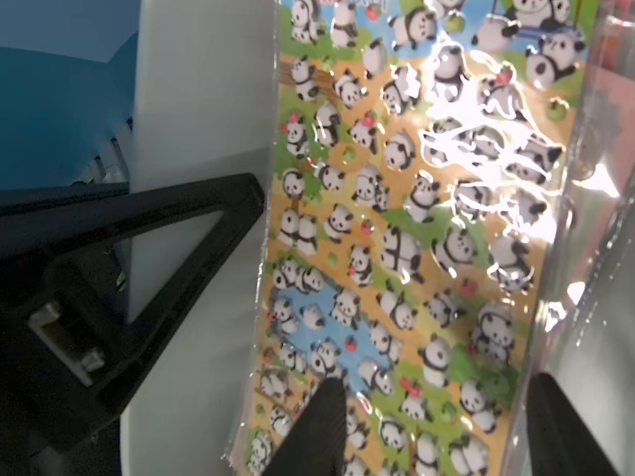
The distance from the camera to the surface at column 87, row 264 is 0.161 m.
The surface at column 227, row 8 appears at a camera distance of 0.149 m.
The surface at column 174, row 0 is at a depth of 0.140 m.
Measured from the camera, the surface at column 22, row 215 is 0.153 m away.
